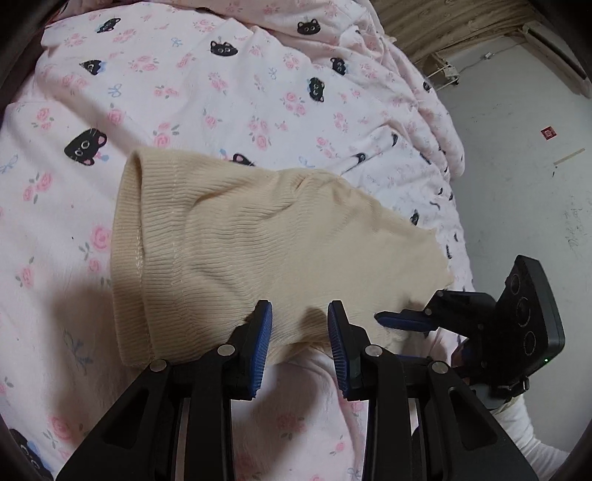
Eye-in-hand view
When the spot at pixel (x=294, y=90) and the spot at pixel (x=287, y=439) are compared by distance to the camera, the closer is the spot at pixel (x=287, y=439).
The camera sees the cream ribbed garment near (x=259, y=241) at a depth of 123 millimeters.
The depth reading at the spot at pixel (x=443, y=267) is 340 millimeters.
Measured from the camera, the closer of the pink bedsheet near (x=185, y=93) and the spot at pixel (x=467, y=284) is the pink bedsheet near (x=185, y=93).
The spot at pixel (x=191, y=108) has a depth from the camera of 123 millimeters.
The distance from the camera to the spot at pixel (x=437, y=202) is 456 millimeters.
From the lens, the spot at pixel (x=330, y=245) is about 165 millimeters away.
